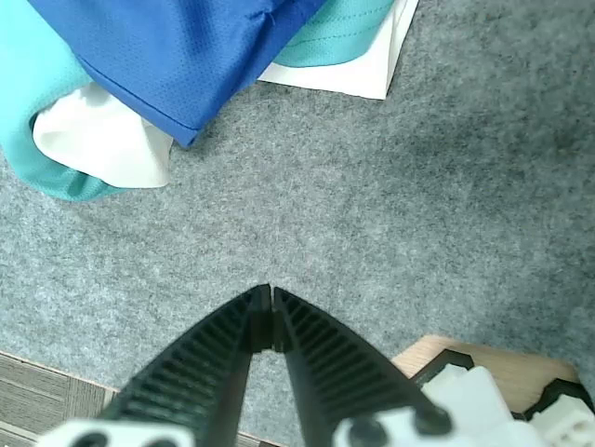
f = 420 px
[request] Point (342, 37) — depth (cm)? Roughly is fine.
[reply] Around 18 centimeters.
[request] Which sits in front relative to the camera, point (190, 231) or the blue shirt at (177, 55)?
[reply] The blue shirt at (177, 55).
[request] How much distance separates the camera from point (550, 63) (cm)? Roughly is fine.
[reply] Around 18 centimeters.
